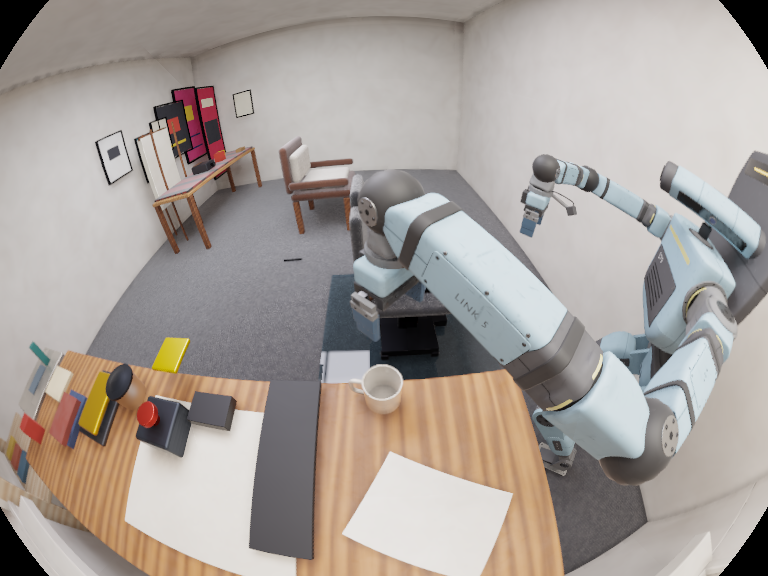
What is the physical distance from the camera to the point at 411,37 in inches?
108.02

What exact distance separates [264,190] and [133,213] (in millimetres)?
2153

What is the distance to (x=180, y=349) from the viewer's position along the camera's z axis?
23.19 inches

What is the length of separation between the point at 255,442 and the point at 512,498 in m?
0.609

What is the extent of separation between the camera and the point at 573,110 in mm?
1289

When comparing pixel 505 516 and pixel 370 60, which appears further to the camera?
pixel 370 60

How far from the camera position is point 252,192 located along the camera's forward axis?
151.81 inches

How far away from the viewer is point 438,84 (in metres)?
3.289

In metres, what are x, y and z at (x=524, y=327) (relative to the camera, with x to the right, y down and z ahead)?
(0.111, 0.031, 0.189)

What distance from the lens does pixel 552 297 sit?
208 millimetres

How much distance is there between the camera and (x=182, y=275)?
2.262 meters

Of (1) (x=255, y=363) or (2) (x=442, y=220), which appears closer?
(2) (x=442, y=220)

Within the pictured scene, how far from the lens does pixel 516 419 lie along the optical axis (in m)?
0.554

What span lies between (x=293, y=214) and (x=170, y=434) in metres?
3.001

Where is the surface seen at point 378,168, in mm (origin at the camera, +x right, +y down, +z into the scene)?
(-95, -2059, 4277)

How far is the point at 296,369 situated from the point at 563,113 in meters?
2.662

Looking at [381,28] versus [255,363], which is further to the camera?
[381,28]

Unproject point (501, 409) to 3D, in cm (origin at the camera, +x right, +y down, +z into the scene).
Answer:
(29.7, 30.7, 58.0)

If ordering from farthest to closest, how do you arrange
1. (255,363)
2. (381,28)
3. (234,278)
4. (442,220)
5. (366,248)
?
(381,28) → (234,278) → (255,363) → (366,248) → (442,220)

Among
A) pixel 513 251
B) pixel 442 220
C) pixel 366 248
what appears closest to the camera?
pixel 442 220

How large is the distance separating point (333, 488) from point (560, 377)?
52.1 cm

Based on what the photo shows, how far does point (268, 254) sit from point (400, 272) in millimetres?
2446

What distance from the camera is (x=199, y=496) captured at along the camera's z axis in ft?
1.258
